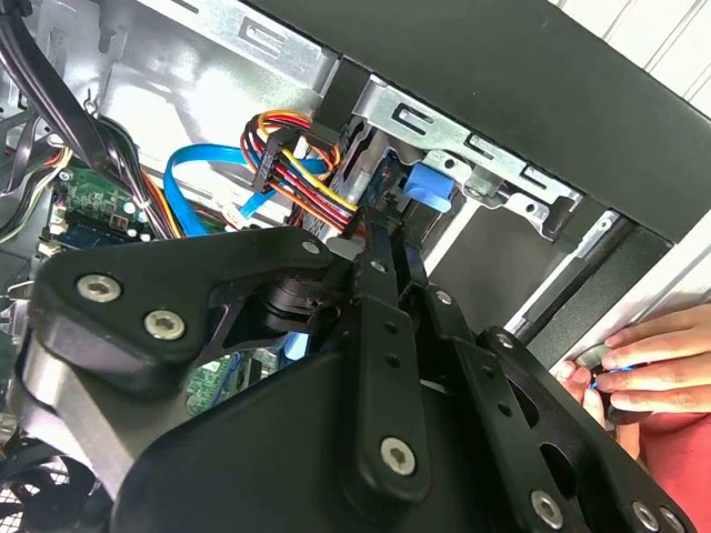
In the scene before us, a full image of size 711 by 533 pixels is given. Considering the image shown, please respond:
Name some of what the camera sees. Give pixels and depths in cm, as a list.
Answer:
- blue rail [428, 183]: 15.2 cm

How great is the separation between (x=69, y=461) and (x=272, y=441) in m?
0.382

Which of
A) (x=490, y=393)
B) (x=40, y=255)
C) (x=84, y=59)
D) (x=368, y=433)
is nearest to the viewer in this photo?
(x=368, y=433)

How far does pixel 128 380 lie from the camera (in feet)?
0.215

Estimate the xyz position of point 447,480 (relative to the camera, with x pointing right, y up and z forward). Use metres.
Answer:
(0.015, -0.035, 0.071)

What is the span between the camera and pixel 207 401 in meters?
0.404

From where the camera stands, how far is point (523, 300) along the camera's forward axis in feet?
0.574

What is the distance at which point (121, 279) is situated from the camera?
7.3cm

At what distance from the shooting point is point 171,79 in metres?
0.273

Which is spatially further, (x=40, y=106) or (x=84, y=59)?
(x=84, y=59)

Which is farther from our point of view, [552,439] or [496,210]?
[496,210]

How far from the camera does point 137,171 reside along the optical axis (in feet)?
0.746

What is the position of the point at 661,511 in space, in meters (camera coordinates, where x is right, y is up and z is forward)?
(0.056, -0.045, 0.079)

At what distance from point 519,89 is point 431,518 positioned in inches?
4.33

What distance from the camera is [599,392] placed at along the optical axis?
39.9cm

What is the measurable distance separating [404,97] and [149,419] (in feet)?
0.337

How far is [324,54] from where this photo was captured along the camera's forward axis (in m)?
0.118

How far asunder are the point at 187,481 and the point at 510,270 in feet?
0.598
